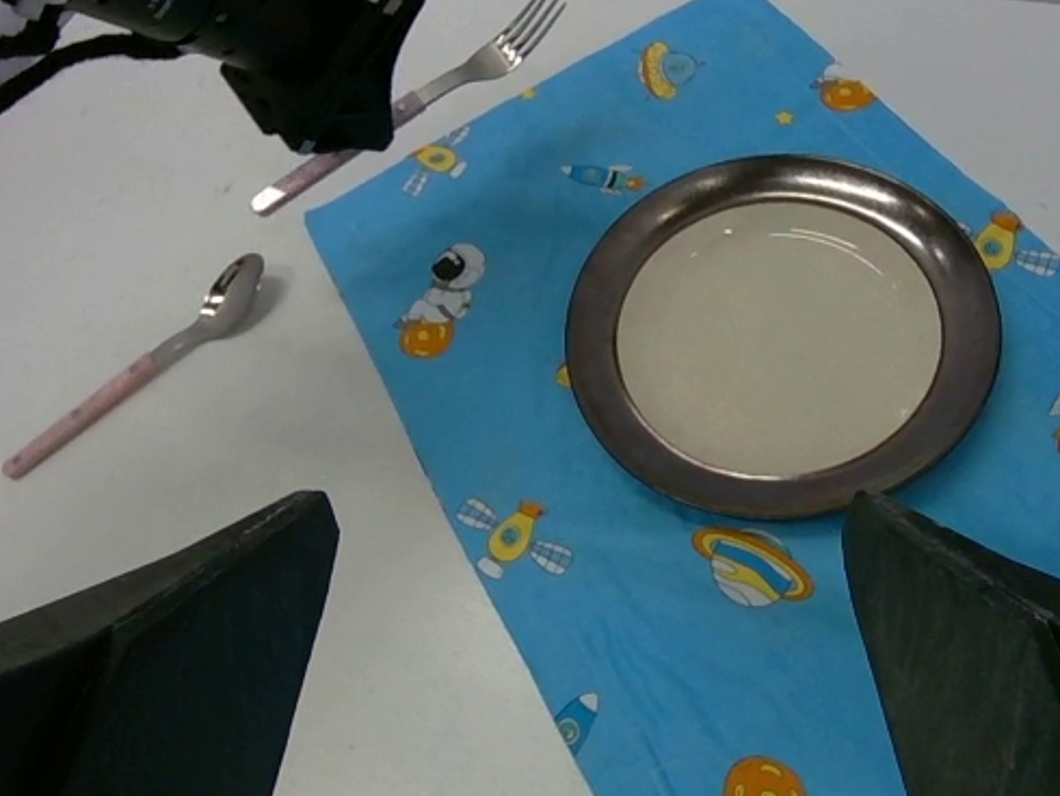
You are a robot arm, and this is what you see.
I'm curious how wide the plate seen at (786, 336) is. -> ~8.7 in.
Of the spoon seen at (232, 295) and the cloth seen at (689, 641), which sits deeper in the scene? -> The spoon.
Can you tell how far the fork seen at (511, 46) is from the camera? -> ~19.9 in.
